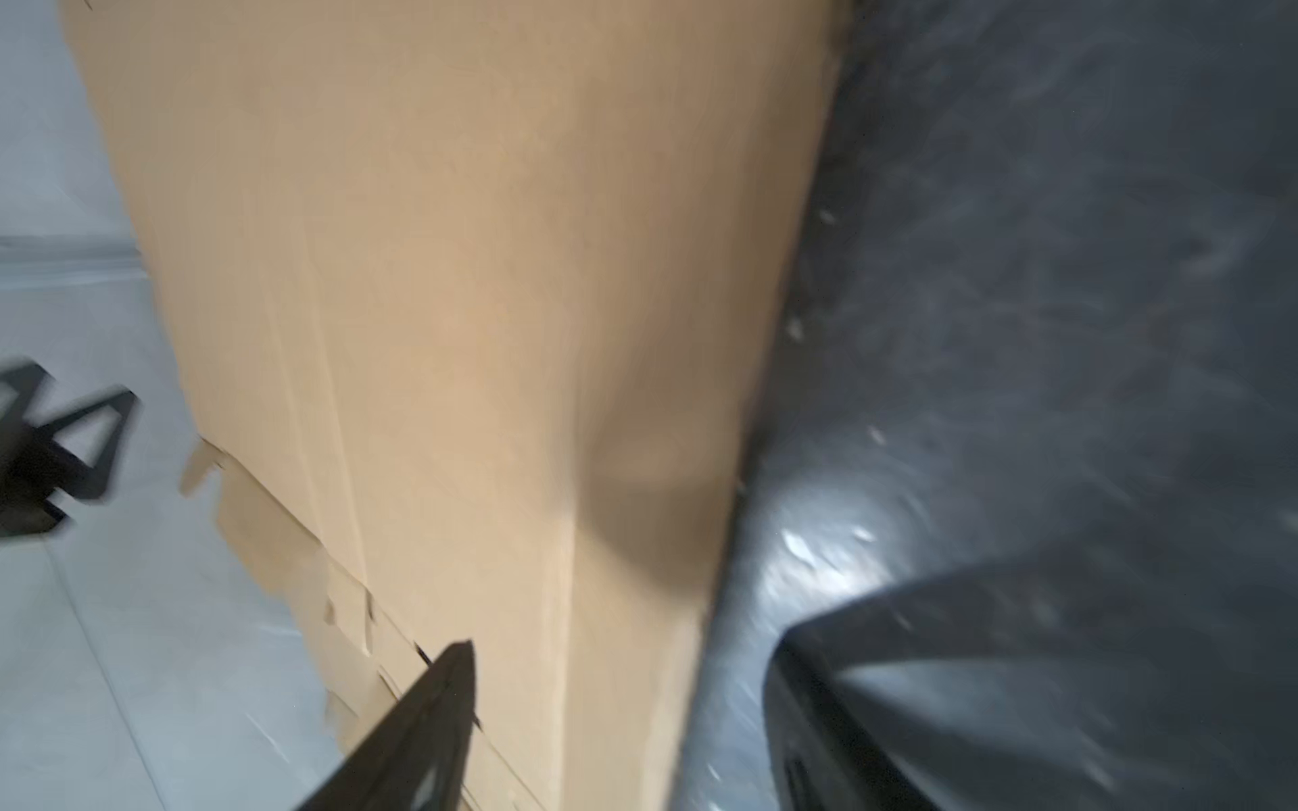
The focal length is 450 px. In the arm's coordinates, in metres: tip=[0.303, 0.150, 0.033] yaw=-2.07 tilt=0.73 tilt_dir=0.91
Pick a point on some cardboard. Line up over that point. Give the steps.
Cardboard: pixel (466, 212)
Where the gripper would land: (674, 605)
Offset right in the picture ≈ -0.052 m
Offset up in the picture ≈ 0.082 m
Picture right, in the arm's axes = (cos(yaw), sin(yaw)) = (cos(-2.07), sin(-2.07)) = (-0.479, -0.878)
Picture up, in the arm's axes = (-sin(yaw), cos(yaw)) = (0.878, -0.479)
Move = offset right × picture right + offset up × picture up = -0.052 × (-0.479, -0.878) + 0.082 × (0.878, -0.479) = (0.097, 0.006) m
New position = tip + move = (0.303, 0.150) + (0.097, 0.006) = (0.400, 0.156) m
Length of the move = √(0.097² + 0.006²) = 0.097 m
Lined up to begin with (within 0.02 m)? 0.097 ≥ 0.02, so no
